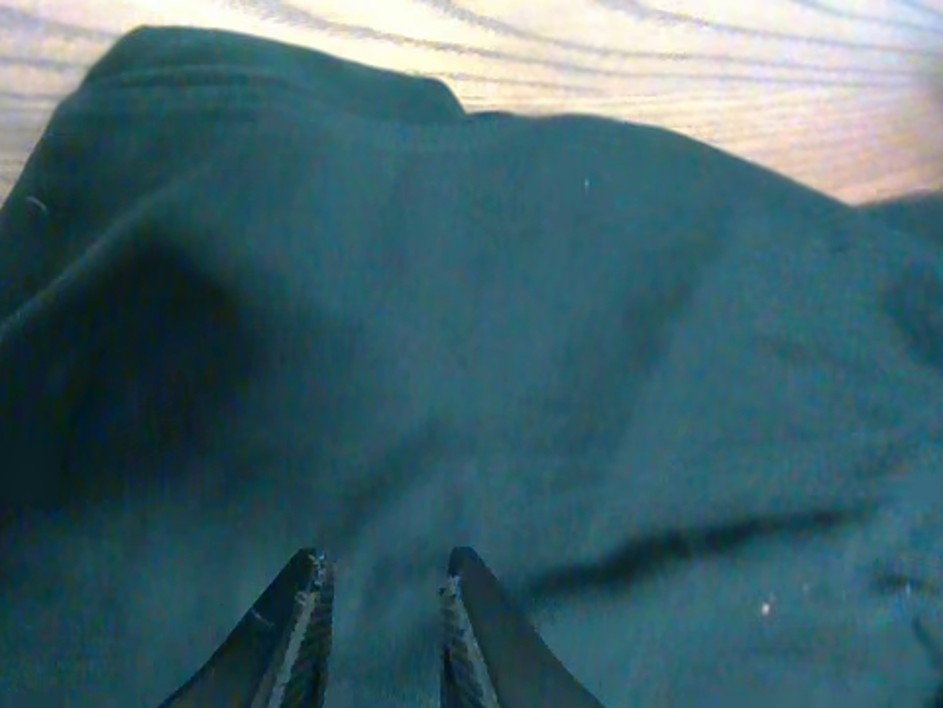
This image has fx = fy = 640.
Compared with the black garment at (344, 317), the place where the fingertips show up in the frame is lower.
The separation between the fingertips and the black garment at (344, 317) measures 11.6cm.
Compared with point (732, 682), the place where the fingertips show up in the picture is higher.
